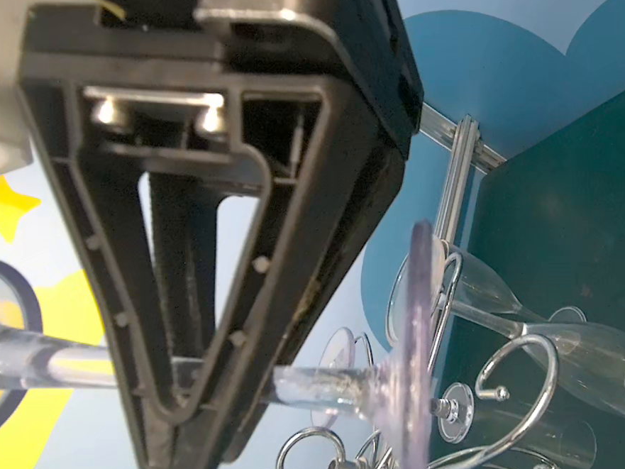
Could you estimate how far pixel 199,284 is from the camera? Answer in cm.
11.1 centimetres
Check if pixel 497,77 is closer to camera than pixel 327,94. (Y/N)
N
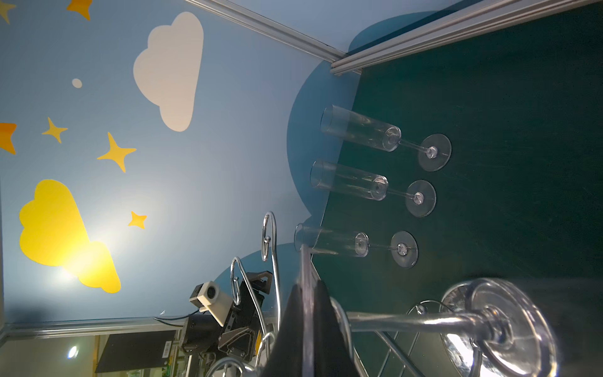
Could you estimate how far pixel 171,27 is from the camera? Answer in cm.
59.2 centimetres
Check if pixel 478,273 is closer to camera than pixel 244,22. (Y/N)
Y
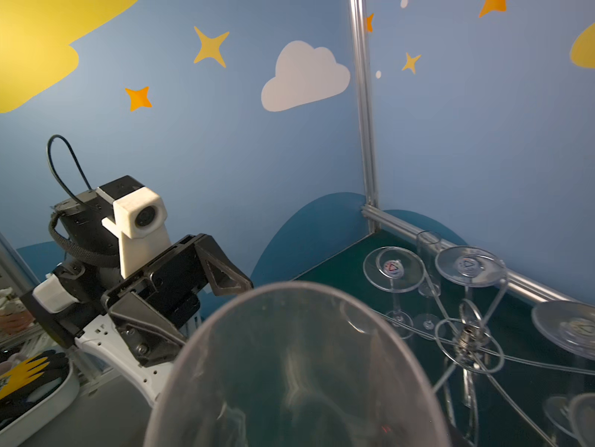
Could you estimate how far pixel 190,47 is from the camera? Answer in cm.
57.1 centimetres
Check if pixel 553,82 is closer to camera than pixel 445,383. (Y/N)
N
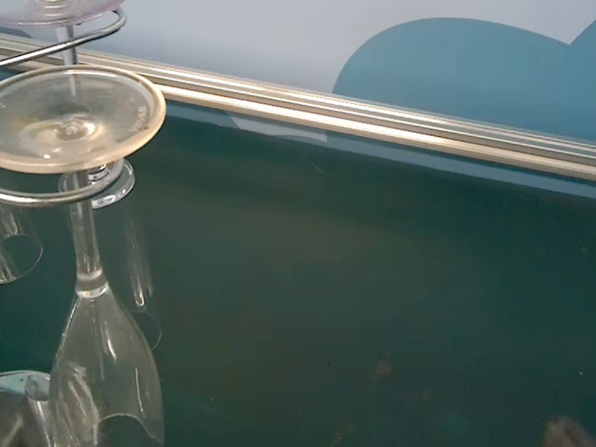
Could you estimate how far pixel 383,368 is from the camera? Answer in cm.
51.9 centimetres
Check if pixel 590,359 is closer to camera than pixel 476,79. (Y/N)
Y
